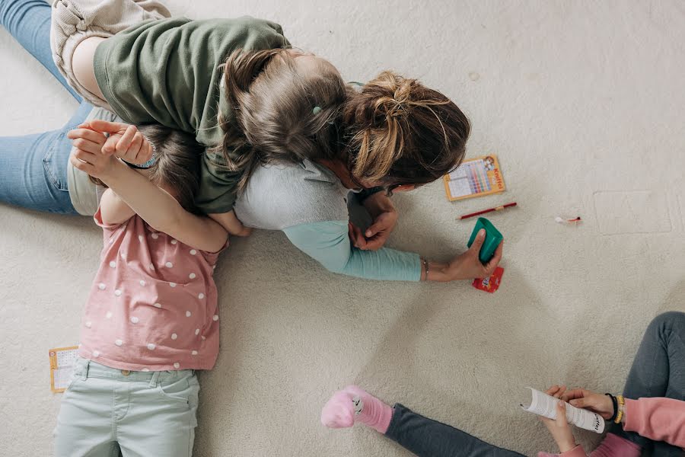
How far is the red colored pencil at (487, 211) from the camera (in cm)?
153.0
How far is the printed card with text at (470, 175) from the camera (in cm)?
155.1
